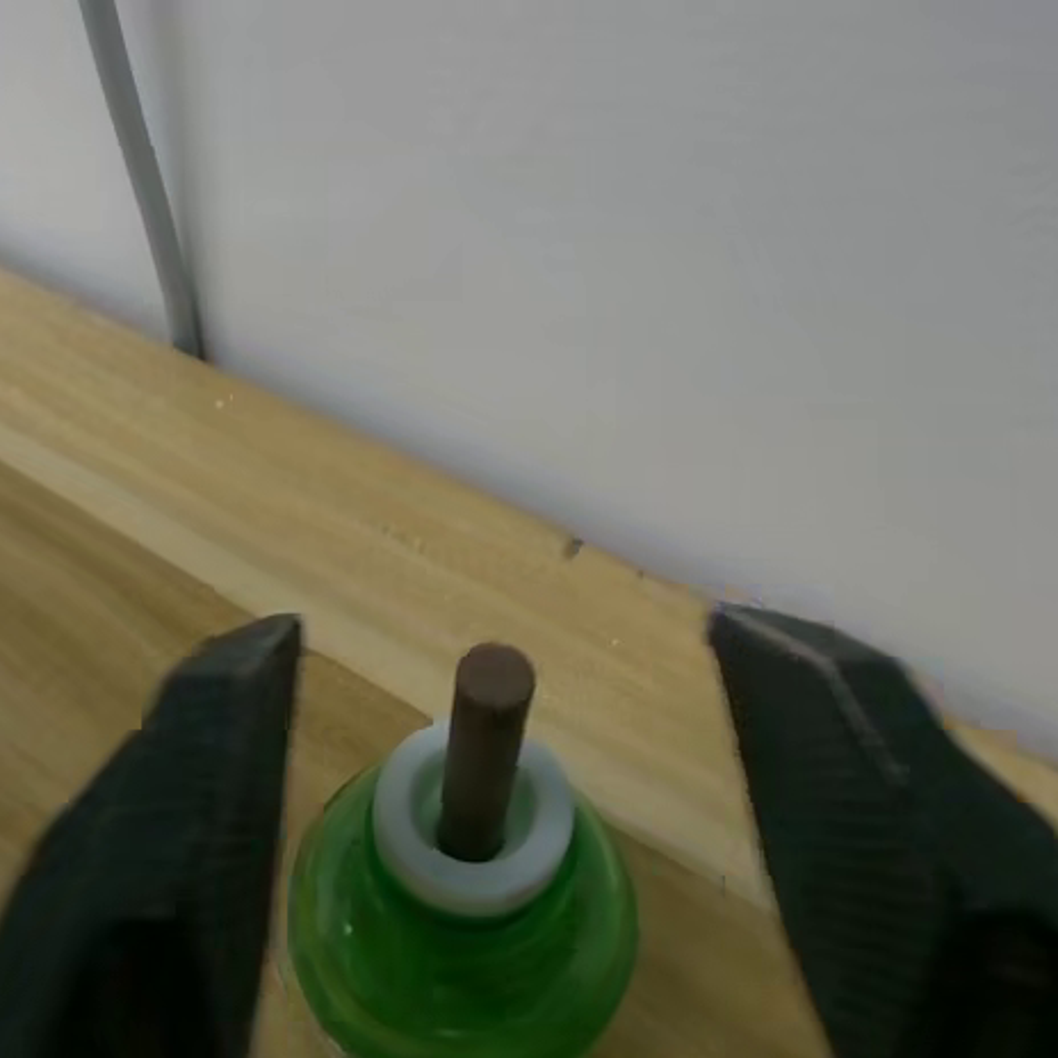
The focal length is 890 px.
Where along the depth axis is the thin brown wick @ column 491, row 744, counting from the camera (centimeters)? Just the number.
8.7
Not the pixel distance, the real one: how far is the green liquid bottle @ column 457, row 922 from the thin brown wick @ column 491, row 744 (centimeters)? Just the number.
2.0
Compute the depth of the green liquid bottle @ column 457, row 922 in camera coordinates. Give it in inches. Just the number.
3.6
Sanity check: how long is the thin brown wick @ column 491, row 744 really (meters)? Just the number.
0.023
